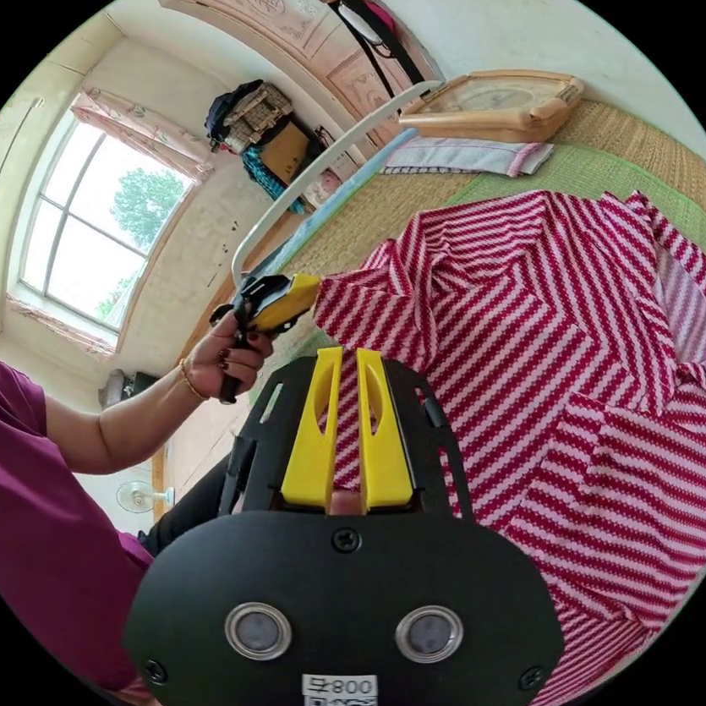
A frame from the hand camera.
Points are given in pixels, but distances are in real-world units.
1. What's the distance between pixel <150, 263> and pixel <552, 355>?
The distance separating pixel <150, 263> and pixel <552, 355> is roughly 128.9 in.
2. Looking at this photo, is pixel <206, 371> farther from the camera than pixel <552, 355>? Reply YES or NO.
YES.
3. What depth would a depth sensor at the camera report for pixel <312, 462>?
Seen from the camera, pixel <312, 462> lies at a depth of 2.6 in.
4. What's the depth of pixel <150, 263> in this frame?
The estimated depth of pixel <150, 263> from the camera is 79.0 in.
5. Looking at this photo, would you say pixel <469, 448> is nearer to the camera than pixel <253, 333>? Reply YES or NO.
YES.
6. how far away is pixel <211, 176> from the camera in this shot
Relative to the camera, pixel <211, 176> sits at a depth of 70.5 in.
7. How far is pixel <206, 371> located from pixel <211, 176>?
Straight-line distance, pixel <206, 371> to pixel <211, 176>: 106.8 in.
